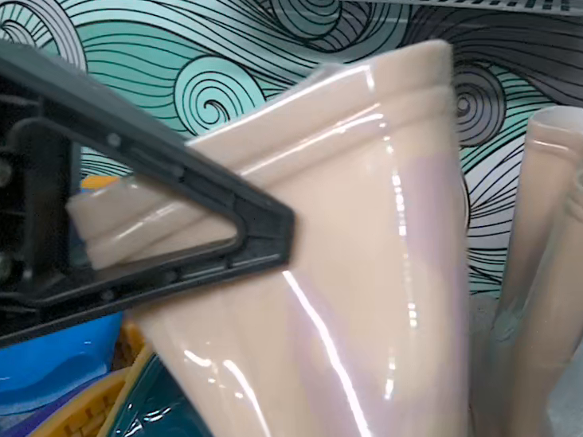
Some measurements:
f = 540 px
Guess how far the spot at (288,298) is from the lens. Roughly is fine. 15 cm
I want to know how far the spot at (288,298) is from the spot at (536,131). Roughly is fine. 28 cm
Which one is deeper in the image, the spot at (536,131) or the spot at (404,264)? the spot at (536,131)
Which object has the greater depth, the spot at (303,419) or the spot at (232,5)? the spot at (232,5)
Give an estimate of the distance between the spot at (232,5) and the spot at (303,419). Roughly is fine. 60 cm
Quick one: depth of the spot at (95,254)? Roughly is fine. 15 cm
